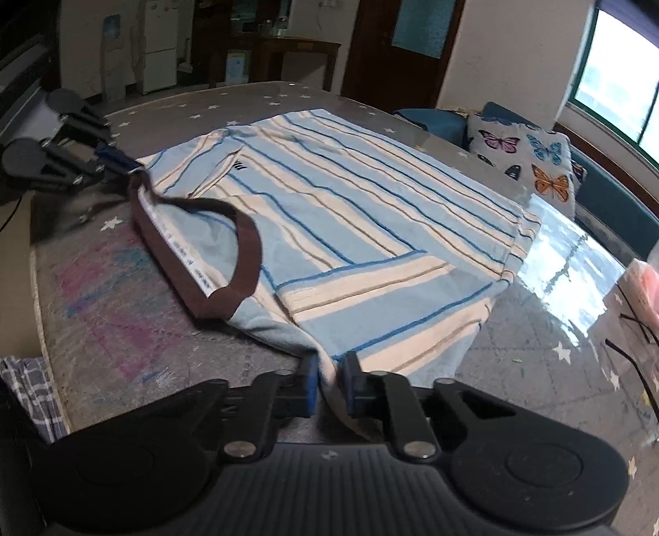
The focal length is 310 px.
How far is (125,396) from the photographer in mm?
136

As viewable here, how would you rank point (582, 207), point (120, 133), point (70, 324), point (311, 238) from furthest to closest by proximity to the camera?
1. point (582, 207)
2. point (120, 133)
3. point (311, 238)
4. point (70, 324)

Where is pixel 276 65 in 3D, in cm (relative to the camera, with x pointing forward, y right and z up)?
(242.7, -51.7, 217.6)

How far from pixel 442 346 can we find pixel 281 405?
13.2cm

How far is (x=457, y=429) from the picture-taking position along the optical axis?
6.5 centimetres

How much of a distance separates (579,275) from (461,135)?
4.491 ft

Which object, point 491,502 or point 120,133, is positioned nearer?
point 491,502

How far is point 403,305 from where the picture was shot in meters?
0.209

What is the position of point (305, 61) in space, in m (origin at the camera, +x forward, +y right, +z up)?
(2.246, -0.218, 2.042)

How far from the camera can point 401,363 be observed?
0.176m

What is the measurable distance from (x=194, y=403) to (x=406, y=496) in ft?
0.199

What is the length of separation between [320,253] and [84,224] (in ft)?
0.770

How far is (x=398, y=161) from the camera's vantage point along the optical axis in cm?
40.6

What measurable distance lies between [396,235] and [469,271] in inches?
2.98

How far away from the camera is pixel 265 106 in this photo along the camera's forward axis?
1.715 feet

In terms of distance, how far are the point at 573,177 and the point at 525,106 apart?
565mm

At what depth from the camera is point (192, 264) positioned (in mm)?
196

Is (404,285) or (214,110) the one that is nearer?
(404,285)

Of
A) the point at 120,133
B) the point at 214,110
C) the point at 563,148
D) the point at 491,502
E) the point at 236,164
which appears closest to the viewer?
the point at 491,502

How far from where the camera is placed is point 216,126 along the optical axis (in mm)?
415

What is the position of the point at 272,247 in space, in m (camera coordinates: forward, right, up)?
(0.229, -0.043, 0.029)

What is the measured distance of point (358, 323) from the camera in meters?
0.192

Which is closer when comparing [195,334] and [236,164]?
[195,334]
